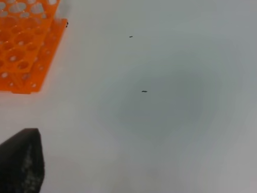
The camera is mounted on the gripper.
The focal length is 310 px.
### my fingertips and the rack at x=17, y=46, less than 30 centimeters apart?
No

